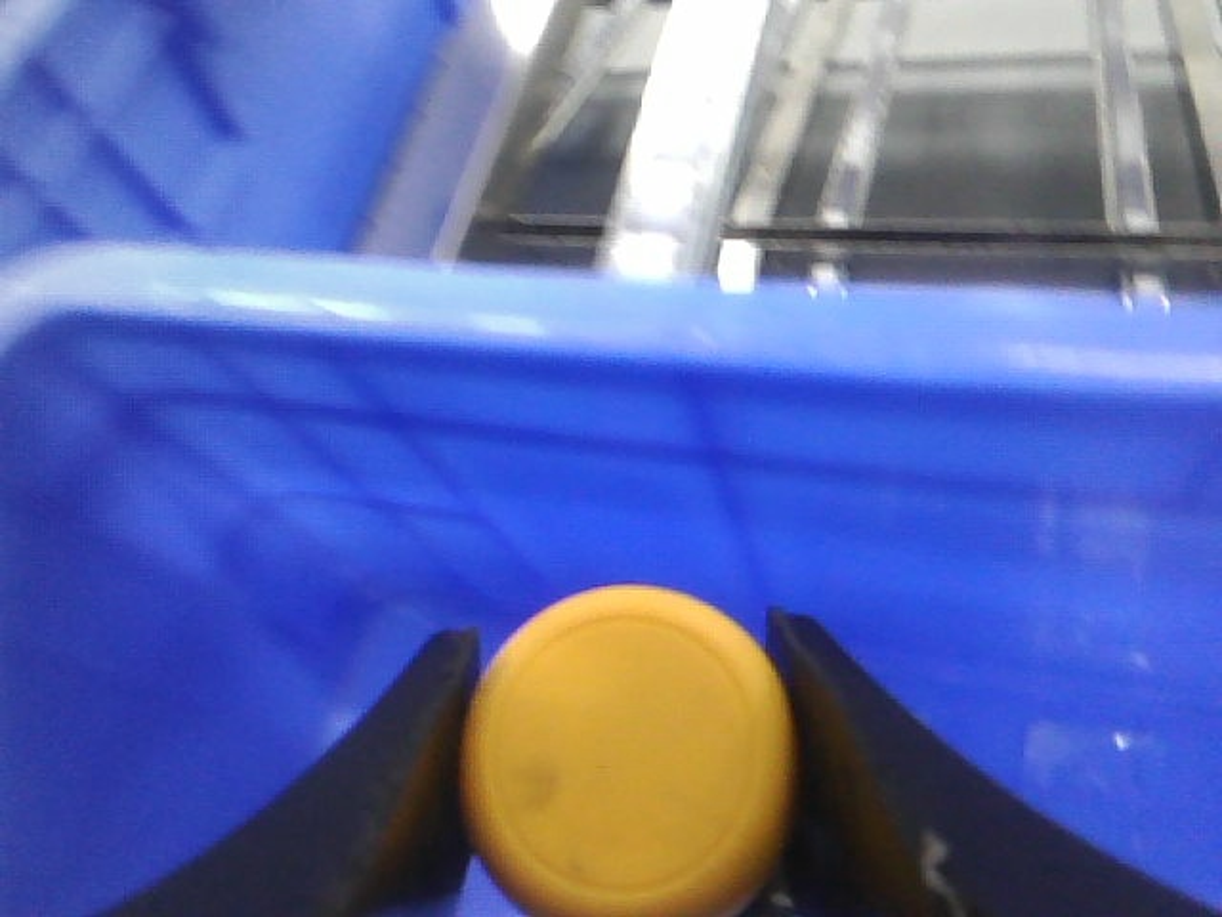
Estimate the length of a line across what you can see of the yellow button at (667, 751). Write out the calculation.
Physical span ≈ 3.3 cm
Opposite edges: (464, 751), (793, 751)
Apparent span = 793 - 464 = 329 px
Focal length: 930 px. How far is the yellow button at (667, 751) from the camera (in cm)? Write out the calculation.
Distance from the camera = focal length × physical span / apparent span = 930 × 3.3 / 329 = 9.3 cm
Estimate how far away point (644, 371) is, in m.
0.132
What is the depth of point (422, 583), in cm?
27.4
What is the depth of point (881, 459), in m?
0.139
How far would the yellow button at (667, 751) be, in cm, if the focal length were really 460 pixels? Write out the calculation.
Distance from the camera = focal length × physical span / apparent span = 460 × 3.3 / 329 = 4.6 cm
